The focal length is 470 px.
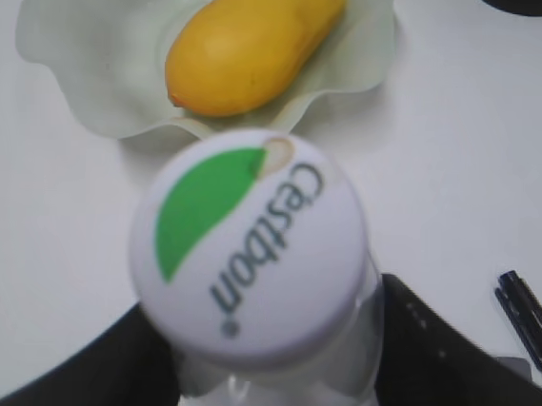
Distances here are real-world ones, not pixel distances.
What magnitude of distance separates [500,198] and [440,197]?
30mm

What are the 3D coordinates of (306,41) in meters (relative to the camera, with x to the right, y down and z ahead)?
(0.019, -0.089, 0.253)

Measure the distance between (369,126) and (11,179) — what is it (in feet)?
0.682

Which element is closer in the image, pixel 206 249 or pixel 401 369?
pixel 206 249

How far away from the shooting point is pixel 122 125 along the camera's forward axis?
0.775 feet

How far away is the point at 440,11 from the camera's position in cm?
30.4

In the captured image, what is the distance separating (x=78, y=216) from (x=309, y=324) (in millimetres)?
226

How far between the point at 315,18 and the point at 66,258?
0.186 metres

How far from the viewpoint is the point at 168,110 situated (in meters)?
0.280

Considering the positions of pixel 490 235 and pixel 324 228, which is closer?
pixel 324 228

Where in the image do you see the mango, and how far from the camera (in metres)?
(255, 36), 0.236 metres

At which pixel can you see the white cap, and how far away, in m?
[250, 245], 0.064 m

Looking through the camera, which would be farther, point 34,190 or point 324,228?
point 34,190

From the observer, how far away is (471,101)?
0.274 m

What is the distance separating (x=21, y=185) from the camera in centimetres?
26.8

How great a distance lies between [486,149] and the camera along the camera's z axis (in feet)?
0.855

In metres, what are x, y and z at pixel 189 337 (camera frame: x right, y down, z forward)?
(-0.011, 0.017, 0.062)

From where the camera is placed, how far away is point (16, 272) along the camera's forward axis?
0.809 ft

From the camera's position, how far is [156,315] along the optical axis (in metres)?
0.063
